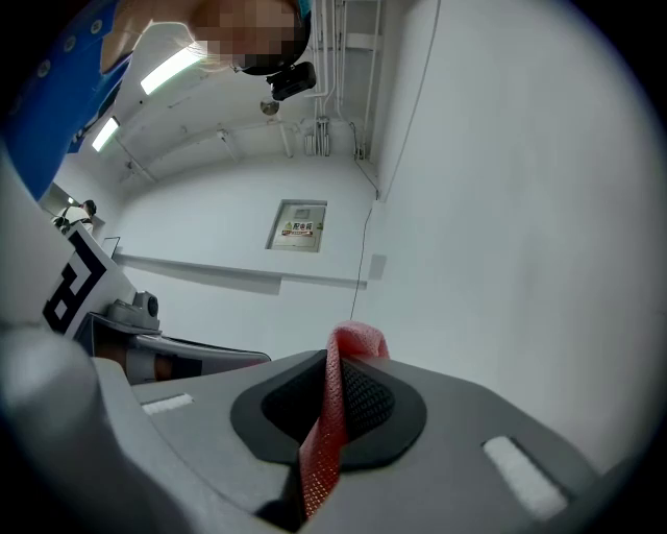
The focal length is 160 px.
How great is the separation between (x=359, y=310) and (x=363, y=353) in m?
1.05

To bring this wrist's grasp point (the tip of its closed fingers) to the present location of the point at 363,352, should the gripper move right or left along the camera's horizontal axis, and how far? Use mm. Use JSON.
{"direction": "right", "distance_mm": 28}

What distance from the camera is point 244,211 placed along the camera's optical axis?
4.687ft

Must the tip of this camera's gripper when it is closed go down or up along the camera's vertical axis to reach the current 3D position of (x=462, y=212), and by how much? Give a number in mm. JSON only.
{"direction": "up", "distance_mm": 213}

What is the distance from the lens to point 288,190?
1.50 metres

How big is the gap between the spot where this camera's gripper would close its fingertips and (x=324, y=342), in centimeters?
105.6

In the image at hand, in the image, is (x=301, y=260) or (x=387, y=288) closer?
(x=387, y=288)

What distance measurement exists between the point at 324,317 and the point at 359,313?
0.25 metres

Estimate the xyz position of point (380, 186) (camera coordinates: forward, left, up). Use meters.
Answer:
(1.330, -0.447, 0.782)

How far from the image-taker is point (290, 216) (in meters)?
1.43

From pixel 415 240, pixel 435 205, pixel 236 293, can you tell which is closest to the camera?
pixel 435 205

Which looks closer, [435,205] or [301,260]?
[435,205]

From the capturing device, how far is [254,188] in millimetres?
1537

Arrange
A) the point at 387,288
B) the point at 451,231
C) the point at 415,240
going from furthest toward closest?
the point at 387,288 > the point at 415,240 > the point at 451,231

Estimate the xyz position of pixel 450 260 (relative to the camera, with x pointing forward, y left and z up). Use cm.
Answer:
(39.7, -34.5, 2.9)

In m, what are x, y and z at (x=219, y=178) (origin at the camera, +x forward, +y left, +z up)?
(1.643, 1.502, 1.209)

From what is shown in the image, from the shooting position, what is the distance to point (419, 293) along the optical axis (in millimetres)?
566

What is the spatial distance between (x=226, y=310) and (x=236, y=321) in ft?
0.49

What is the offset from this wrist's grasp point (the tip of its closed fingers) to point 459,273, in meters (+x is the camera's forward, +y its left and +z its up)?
(0.249, -0.345, 0.043)

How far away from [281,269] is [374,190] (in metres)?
1.18

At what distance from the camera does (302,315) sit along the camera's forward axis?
112.2cm

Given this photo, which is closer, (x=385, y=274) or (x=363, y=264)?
(x=385, y=274)

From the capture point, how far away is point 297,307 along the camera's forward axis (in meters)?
1.14

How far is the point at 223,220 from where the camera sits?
4.588 feet

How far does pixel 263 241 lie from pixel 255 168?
1154mm

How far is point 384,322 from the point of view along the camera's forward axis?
0.95 metres

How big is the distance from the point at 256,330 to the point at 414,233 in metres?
1.29
